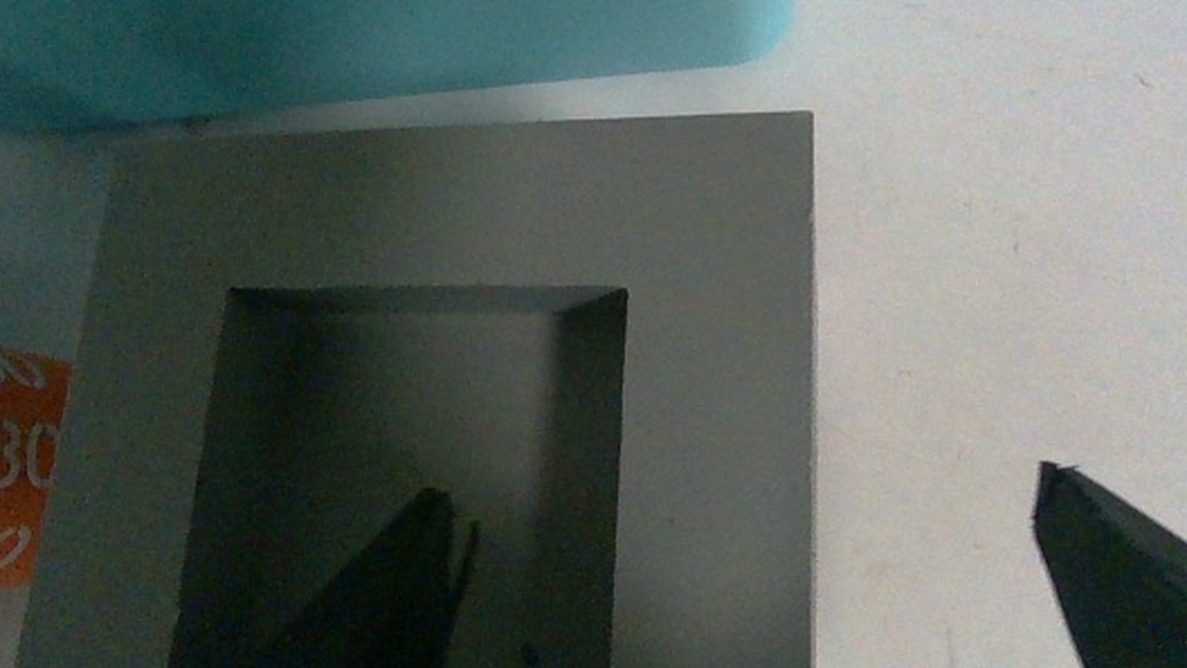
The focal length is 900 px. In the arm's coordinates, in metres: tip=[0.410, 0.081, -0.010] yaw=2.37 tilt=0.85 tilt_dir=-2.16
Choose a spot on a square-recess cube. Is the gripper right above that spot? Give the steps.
Square-recess cube: at (725, 313)
Where the gripper would land: (705, 501)
Offset right in the picture ≈ 0.003 m
Offset up in the picture ≈ 0.020 m
Picture right, in the arm's axes = (cos(yaw), sin(yaw)) = (cos(2.37), sin(2.37)) = (-0.717, 0.697)
Picture up, in the arm's axes = (-sin(yaw), cos(yaw)) = (-0.697, -0.717)
Move = offset right × picture right + offset up × picture up = 0.003 × (-0.717, 0.697) + 0.020 × (-0.697, -0.717) = (-0.016, -0.012) m
Target = tip + move = (0.410, 0.081) + (-0.016, -0.012) = (0.394, 0.069) m
Distance to move = √((-0.016)² + (-0.012)²) = 0.02000 m
Lined up (within 0.02 m)? 0.02000 ≥ 0.02, so no
